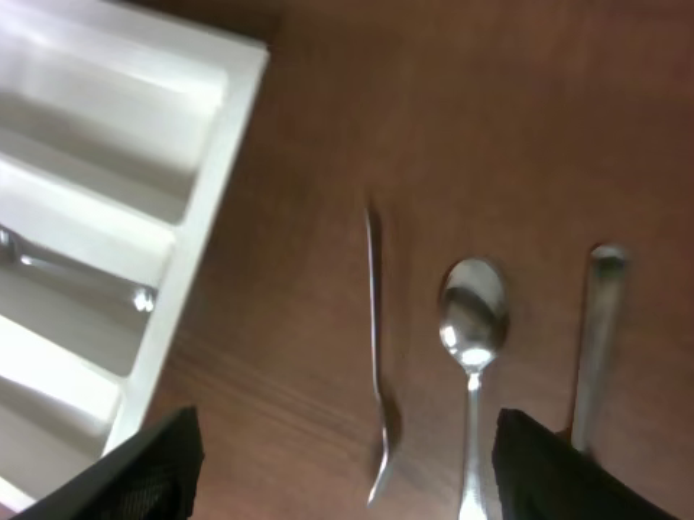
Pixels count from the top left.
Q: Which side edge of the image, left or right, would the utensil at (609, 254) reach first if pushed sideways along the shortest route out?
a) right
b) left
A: a
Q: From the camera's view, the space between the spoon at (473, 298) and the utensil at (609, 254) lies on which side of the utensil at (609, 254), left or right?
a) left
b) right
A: a
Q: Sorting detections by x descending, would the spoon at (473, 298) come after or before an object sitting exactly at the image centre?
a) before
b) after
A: a
